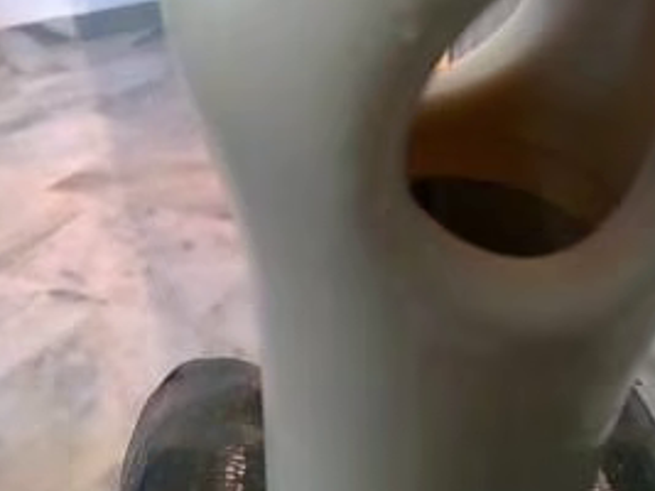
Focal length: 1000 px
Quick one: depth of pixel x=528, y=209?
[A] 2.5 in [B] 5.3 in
[A] 2.5 in
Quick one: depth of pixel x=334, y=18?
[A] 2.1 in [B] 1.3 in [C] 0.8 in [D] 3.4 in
[A] 2.1 in
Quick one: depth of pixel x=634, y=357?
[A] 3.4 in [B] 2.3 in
[B] 2.3 in
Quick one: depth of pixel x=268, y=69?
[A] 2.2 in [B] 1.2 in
[A] 2.2 in
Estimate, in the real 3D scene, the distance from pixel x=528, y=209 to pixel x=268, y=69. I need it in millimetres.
20 mm
